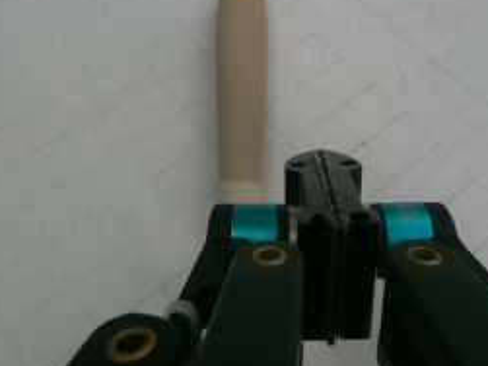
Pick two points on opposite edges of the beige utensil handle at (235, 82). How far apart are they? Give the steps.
Physical size ≈ 2.1 cm
Opposite edges: (216, 82), (265, 82)
Size in pixels = 265 − 216 = 49 px
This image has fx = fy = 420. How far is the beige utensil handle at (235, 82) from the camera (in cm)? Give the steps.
Distance = focal length × physical size ÷ size in pixels = 420 × 2.1 ÷ 49 = 18.0 cm
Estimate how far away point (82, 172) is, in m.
0.167
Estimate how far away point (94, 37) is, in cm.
20.1
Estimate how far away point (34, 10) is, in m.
0.210
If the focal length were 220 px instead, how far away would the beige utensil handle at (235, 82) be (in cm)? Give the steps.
Distance = focal length × physical size ÷ size in pixels = 220 × 2.1 ÷ 49 = 9.4 cm
